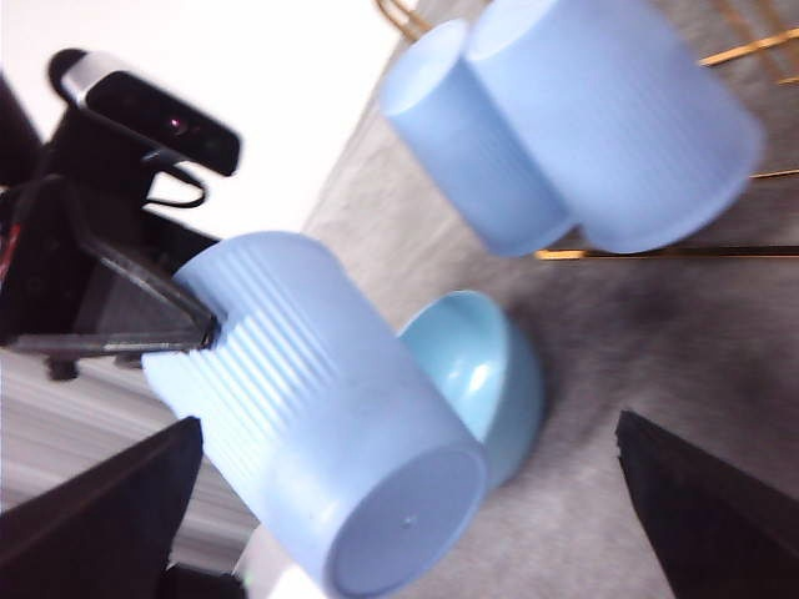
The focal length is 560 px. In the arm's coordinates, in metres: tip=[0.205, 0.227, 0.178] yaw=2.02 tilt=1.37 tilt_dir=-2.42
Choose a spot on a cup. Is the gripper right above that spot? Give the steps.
Cup: at (312, 398)
Spot straight below the gripper: below the picture
Offset right in the picture ≈ -0.043 m
Offset up in the picture ≈ 0.034 m
Picture right, in the arm's axes = (cos(yaw), sin(yaw)) = (cos(2.02), sin(2.02)) = (-0.434, 0.901)
Picture up, in the arm's axes = (-sin(yaw), cos(yaw)) = (-0.901, -0.434)
Move = offset right * picture right + offset up * picture up = -0.043 * (-0.434, 0.901) + 0.034 * (-0.901, -0.434) = (-0.012, -0.053) m
Target = tip + move = (0.205, 0.227) + (-0.012, -0.053) = (0.193, 0.174) m
Distance to move = sqrt((-0.012)^2 + (-0.053)^2) = 0.054 m
Lined up (within 0.02 m)? 0.054 >= 0.02, so no
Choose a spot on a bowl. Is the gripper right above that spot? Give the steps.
Bowl: at (481, 374)
Spot straight below the gripper: below the picture
Offset right in the picture ≈ -0.096 m
Offset up in the picture ≈ 0.155 m
Picture right, in the arm's axes = (cos(yaw), sin(yaw)) = (cos(2.02), sin(2.02)) = (-0.434, 0.901)
Picture up, in the arm's axes = (-sin(yaw), cos(yaw)) = (-0.901, -0.434)
Move = offset right * picture right + offset up * picture up = -0.096 * (-0.434, 0.901) + 0.155 * (-0.901, -0.434) = (-0.098, -0.154) m
Target = tip + move = (0.205, 0.227) + (-0.098, -0.154) = (0.107, 0.073) m
Distance to move = sqrt((-0.098)^2 + (-0.154)^2) = 0.183 m
Lined up (within 0.02 m)? 0.183 >= 0.02, so no
